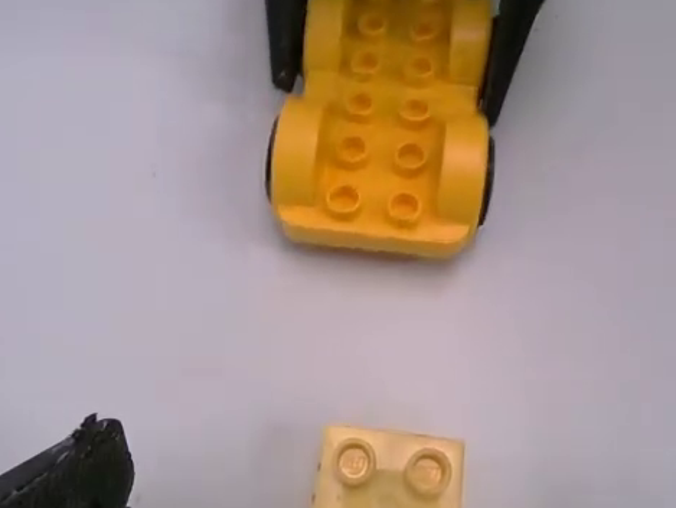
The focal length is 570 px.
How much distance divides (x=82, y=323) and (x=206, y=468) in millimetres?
53

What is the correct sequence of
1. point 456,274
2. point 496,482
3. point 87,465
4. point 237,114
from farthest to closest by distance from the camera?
1. point 237,114
2. point 456,274
3. point 496,482
4. point 87,465

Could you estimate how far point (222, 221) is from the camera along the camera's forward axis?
0.173 metres

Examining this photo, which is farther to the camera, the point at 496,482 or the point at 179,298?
the point at 179,298

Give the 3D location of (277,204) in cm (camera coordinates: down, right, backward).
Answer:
(-1.3, -1.6, -15.3)

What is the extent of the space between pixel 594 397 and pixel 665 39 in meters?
0.141

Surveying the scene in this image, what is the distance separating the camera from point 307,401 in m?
0.149

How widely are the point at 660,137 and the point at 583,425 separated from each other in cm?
10.2

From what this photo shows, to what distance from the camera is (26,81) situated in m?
0.199

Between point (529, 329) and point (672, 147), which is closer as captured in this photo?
point (529, 329)

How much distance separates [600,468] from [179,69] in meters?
0.180

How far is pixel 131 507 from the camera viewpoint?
0.141 metres

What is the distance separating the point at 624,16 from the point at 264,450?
198mm

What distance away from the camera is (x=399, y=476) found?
12.0 cm

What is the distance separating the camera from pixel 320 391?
0.150 meters

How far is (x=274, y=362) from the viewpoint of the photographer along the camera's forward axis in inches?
6.06

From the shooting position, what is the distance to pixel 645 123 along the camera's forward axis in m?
0.181

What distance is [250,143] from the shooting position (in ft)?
0.605

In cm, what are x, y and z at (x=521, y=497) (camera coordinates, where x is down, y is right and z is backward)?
(6.1, 4.6, -13.6)

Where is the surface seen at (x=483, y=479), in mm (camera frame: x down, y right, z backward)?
(57, 37, -138)

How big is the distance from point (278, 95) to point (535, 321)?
0.364 feet

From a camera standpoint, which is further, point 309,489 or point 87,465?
point 309,489

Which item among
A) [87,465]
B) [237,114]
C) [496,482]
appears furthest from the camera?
[237,114]
